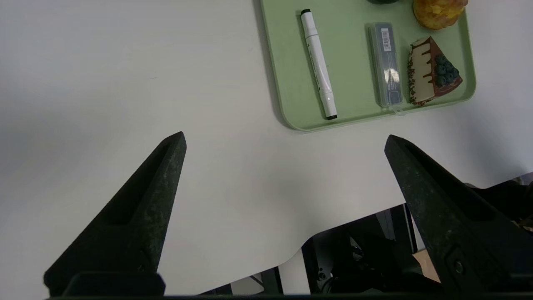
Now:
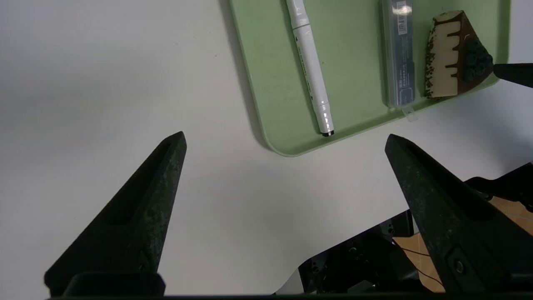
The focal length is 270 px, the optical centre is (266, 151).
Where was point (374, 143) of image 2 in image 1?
[371, 133]
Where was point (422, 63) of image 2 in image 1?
[405, 76]
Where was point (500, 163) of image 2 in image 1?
[486, 173]
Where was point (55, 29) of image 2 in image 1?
[146, 20]
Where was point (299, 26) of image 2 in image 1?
[310, 35]
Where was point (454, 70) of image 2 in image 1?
[430, 77]
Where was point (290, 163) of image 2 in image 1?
[301, 140]
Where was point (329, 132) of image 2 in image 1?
[333, 116]
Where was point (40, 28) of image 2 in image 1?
[138, 18]
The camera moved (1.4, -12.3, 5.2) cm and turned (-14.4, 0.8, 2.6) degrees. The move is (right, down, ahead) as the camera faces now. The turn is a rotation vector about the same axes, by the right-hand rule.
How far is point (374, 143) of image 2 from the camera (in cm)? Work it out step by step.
Match in image 1: (371, 133)
Lens distortion: small
Corrected for the turn = (371, 133) rotated by (14.4, -0.8, -2.6) degrees = (369, 57)
Disparity in y = 57 - 143 = -86 px
Pixels from centre = 57 - 151 = -94 px
Depth = (focal length · move down - pixels from centre · move ahead) / disparity = (270 · (-12.3) - (-94) · 5.2) / (-86) = (-3321 - (-488.8)) / (-86) = -2832.2 / (-86) = 32.9 cm
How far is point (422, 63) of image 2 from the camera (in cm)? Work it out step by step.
Match in image 1: (405, 76)
Lens distortion: small
Corrected for the turn = (405, 76) rotated by (14.4, -0.8, -2.6) degrees = (410, -11)
Disparity in y = -11 - 63 = -74 px
Pixels from centre = -11 - 151 = -162 px
Depth = (focal length · move down - pixels from centre · move ahead) / disparity = (270 · (-12.3) - (-162) · 5.2) / (-74) = (-3321 - (-842.4)) / (-74) = -2478.6 / (-74) = 33.5 cm
